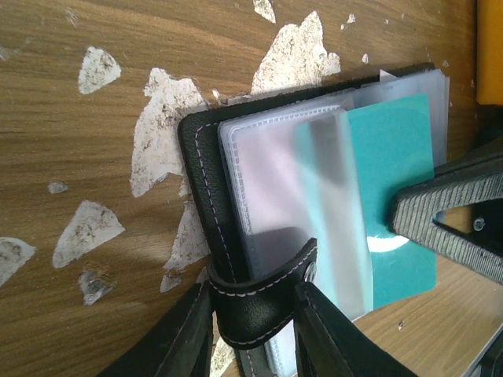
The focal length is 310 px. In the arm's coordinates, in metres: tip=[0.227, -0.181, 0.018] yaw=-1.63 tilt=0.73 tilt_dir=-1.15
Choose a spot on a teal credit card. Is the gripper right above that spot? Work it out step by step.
Teal credit card: pixel (398, 164)
Going straight down, the gripper lands at: (252, 302)
Error right in the image ~ 0.059 m
Error up in the image ~ 0.041 m
Image right, in the arm's axes = (cos(yaw), sin(yaw)) = (cos(-1.63), sin(-1.63)) = (-0.059, -0.998)
Image up, in the arm's axes = (-sin(yaw), cos(yaw)) = (0.998, -0.059)
Move = error right * image right + error up * image up = 0.059 * (-0.059, -0.998) + 0.041 * (0.998, -0.059) = (0.037, -0.061) m
Target = tip + move = (0.227, -0.181) + (0.037, -0.061) = (0.264, -0.242) m
Length of the move = sqrt(0.037**2 + (-0.061)**2) = 0.071 m
Lined up (within 0.02 m)? 0.071 >= 0.02, so no
